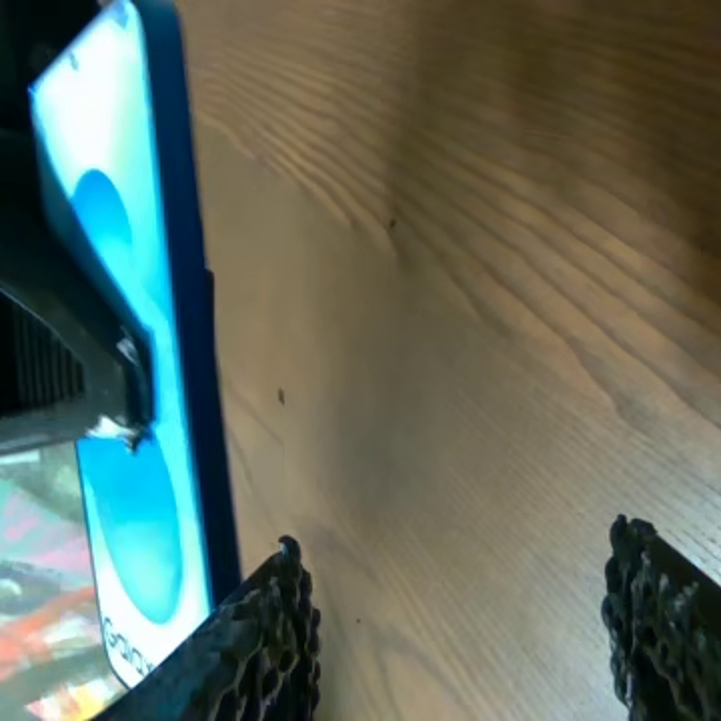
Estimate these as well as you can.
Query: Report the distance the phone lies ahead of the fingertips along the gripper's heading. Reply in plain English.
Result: 5.8 centimetres along the approach axis.
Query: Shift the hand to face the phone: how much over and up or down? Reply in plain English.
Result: Approximately 6.2 centimetres left and 6.6 centimetres up.
